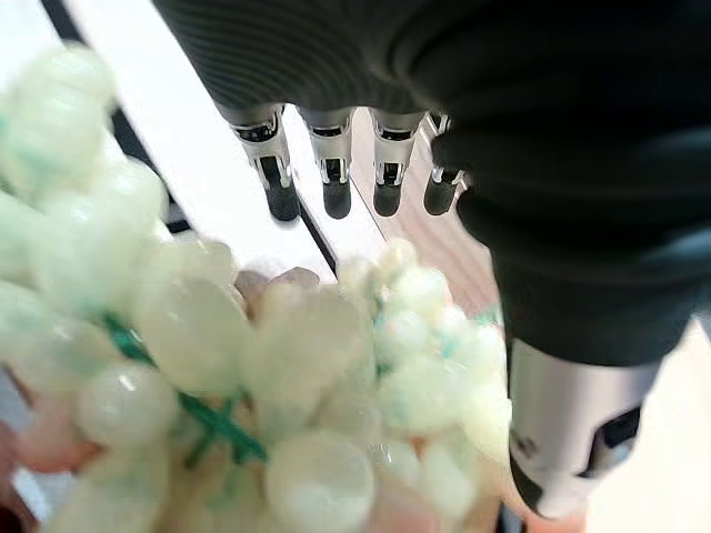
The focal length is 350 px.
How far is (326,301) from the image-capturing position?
0.093 m

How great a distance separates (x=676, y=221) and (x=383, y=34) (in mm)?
49

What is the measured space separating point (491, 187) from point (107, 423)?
9.9cm

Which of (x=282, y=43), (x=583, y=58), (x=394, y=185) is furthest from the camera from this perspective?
(x=394, y=185)

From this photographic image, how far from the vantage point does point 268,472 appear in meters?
0.089

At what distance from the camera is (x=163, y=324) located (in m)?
0.085

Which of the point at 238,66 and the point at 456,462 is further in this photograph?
the point at 456,462

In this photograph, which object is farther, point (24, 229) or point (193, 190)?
point (193, 190)

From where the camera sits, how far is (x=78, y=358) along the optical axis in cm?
8.7

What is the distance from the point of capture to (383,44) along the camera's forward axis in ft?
0.173

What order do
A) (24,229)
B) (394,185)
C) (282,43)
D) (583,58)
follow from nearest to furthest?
(583,58), (282,43), (24,229), (394,185)

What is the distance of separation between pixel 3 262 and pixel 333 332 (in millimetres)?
87

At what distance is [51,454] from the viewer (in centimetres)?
8.6

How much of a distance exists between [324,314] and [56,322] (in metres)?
0.067

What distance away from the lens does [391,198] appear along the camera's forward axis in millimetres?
163

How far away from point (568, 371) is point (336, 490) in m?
0.059

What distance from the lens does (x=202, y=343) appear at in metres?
0.088

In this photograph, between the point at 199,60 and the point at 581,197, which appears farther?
the point at 199,60

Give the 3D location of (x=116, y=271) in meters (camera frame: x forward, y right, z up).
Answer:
(0.093, -0.066, 0.004)

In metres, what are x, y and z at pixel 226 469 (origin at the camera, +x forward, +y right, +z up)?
(0.094, -0.037, -0.049)

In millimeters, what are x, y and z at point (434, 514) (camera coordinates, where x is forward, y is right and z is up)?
(105, 22, -69)

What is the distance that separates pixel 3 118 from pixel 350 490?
0.460 feet

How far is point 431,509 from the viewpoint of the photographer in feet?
0.348
